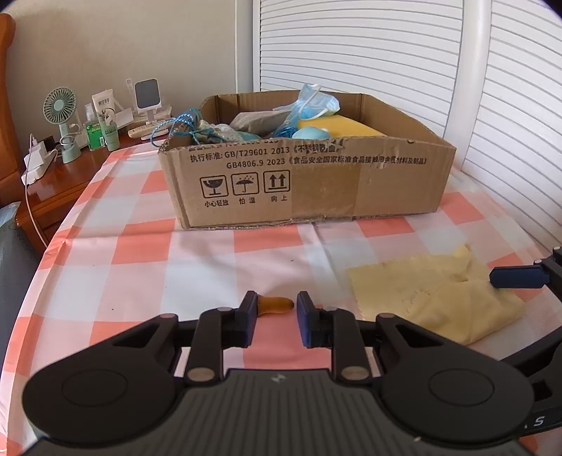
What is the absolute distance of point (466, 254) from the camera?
19.5 centimetres

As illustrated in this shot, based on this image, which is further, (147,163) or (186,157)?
(147,163)

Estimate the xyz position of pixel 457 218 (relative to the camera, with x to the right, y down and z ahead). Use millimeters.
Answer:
(194, -19, 237)

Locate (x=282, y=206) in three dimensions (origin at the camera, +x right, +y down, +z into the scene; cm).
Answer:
(0.3, -2.4, 21.5)

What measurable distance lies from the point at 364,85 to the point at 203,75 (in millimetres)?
589

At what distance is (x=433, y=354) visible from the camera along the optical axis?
6.2 centimetres

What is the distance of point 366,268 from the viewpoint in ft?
0.629

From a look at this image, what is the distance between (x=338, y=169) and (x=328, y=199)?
2.9 centimetres

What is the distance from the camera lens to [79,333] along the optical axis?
14.0 centimetres

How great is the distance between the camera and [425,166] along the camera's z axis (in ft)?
0.643

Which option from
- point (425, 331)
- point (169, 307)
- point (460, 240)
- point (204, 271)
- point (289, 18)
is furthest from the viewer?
point (289, 18)

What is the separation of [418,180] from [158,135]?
1.978 feet

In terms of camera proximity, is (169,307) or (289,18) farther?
(289,18)

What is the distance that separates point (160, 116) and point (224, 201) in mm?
607

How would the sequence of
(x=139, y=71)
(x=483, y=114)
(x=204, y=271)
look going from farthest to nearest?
(x=139, y=71) > (x=483, y=114) > (x=204, y=271)

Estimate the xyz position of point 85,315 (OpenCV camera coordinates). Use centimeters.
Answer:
(-14.6, 6.1, 15.2)

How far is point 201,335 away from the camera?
3.15 inches

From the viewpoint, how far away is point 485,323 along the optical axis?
0.455ft

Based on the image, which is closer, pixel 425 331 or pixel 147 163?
pixel 425 331

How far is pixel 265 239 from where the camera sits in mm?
216

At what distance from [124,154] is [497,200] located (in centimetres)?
62.9

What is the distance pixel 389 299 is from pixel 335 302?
4.0 cm

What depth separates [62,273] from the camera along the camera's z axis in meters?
0.177
